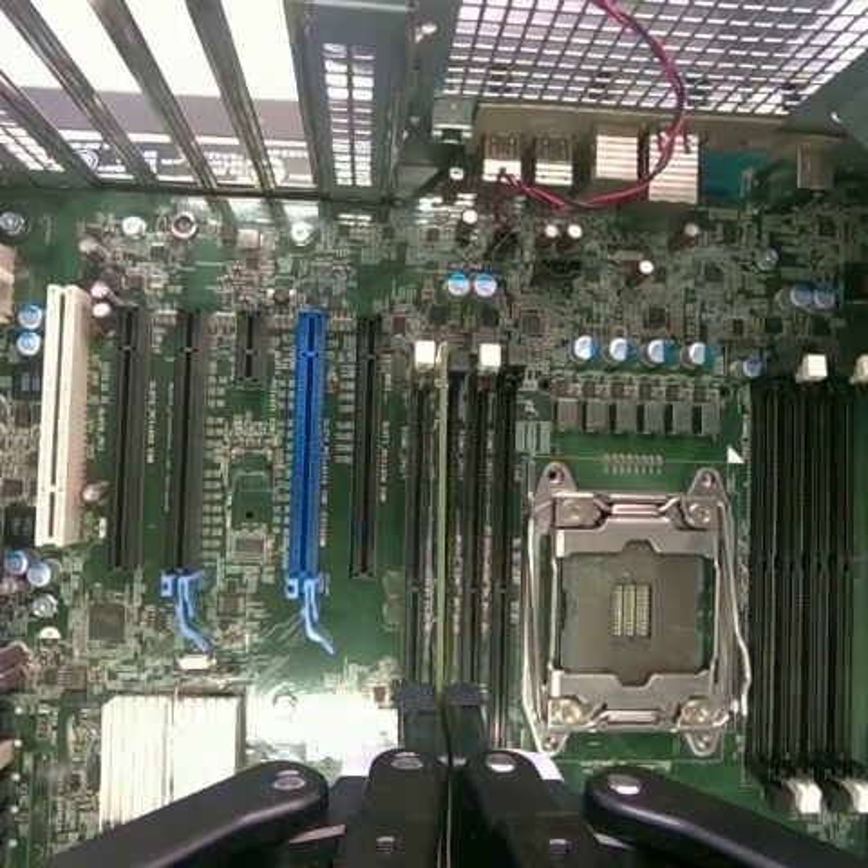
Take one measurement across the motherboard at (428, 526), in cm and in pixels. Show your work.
Real size ≈ 30.6 cm
Edges: (4, 529), (865, 523)
Apparent size = √((865 − 4)² + (529 − 523)²) = 861 px
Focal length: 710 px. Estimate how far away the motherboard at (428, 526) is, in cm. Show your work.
Distance = focal length × real size / apparent size = 710 × 30.6 / 861 = 25.2 cm
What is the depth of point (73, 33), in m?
0.161
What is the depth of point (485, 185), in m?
0.248
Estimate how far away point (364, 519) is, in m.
0.249
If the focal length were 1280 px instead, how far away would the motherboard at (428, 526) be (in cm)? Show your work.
Distance = focal length × real size / apparent size = 1280 × 30.6 / 861 = 45.5 cm
